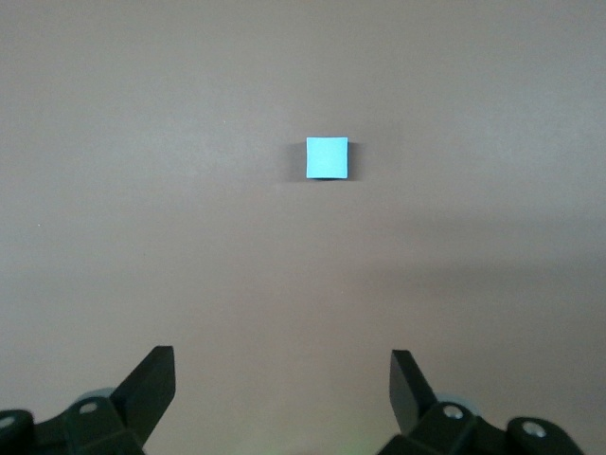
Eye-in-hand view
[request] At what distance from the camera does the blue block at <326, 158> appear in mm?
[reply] About 543mm
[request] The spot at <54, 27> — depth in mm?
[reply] About 605mm
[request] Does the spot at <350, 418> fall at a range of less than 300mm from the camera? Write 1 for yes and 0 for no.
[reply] 0
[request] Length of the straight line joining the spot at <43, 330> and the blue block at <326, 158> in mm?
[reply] About 611mm
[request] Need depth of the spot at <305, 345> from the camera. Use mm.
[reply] About 651mm
